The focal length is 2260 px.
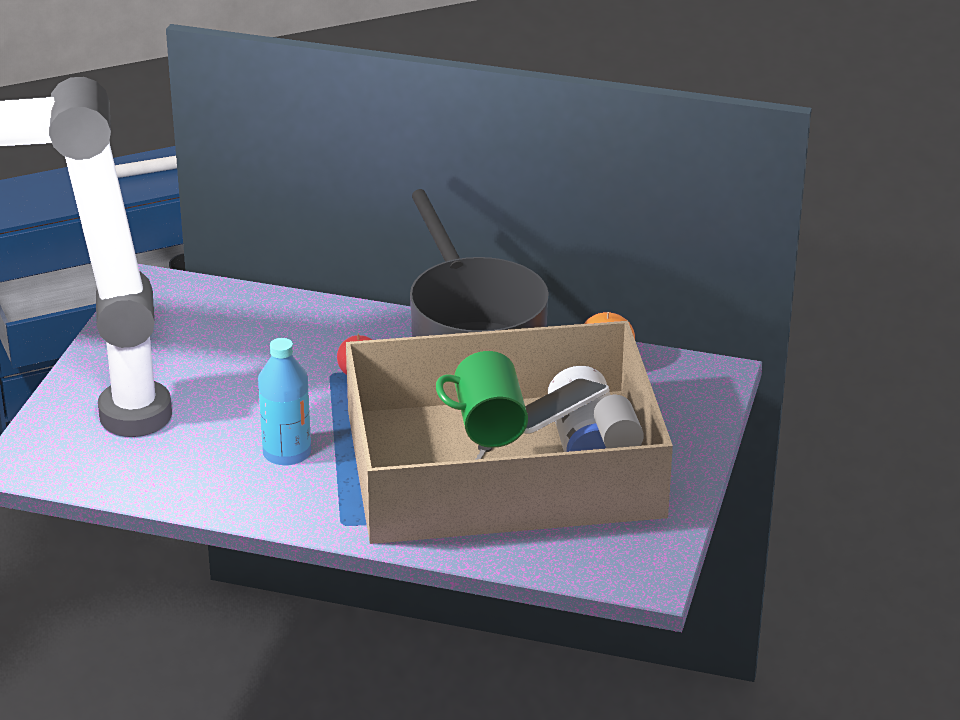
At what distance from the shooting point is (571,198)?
352.4 cm

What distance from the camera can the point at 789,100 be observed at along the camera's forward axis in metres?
5.763

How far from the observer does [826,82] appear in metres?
5.846

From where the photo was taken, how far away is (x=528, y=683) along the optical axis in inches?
155.92

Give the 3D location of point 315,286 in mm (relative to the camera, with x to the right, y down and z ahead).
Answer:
(-273, -122, 3752)

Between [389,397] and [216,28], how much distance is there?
296.8cm

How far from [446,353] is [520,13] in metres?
3.144

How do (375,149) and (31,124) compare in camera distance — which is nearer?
(31,124)

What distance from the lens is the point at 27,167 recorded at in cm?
546.1

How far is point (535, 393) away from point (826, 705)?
1.017m

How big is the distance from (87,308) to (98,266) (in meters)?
1.167

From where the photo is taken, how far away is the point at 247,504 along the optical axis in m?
3.041

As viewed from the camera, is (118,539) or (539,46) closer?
(118,539)

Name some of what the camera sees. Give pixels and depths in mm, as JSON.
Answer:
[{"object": "mug", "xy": [487, 399], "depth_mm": 2959}, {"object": "phone", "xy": [562, 402], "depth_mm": 3058}]

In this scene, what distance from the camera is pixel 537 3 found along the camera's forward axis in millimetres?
6227

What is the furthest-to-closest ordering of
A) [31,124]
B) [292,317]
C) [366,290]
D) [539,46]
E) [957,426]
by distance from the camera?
[539,46]
[957,426]
[366,290]
[292,317]
[31,124]

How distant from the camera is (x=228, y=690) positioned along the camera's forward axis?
3942 millimetres

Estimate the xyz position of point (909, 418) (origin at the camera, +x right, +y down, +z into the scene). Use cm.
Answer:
(87.7, 12.0, 462.1)
